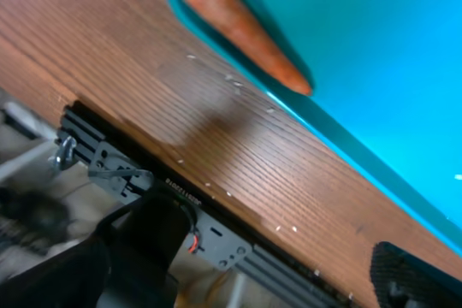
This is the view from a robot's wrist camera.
Does the robot need to move its hand up or down, as its camera sees things, to point at the carrot @ (227, 14)?
A) up
B) down
A

how far to the teal tray @ (404, 61) from gripper tips in each direction
A) 11.5 centimeters left, 4.6 centimeters up, 13.1 centimeters forward
B) 11.5 centimeters right, 4.6 centimeters down, 13.1 centimeters forward
C) 11.5 centimeters left, 4.6 centimeters down, 13.1 centimeters forward
D) 11.5 centimeters right, 4.6 centimeters up, 13.1 centimeters forward
D

What's the depth of the carrot @ (227, 14) in this frame?
A) 27.1 centimeters
B) 39.3 centimeters
C) 18.6 centimeters
C

Which way, and how far, should the hand shift sideways to be centered on the carrot @ (227, 14)?
0.8 centimeters left

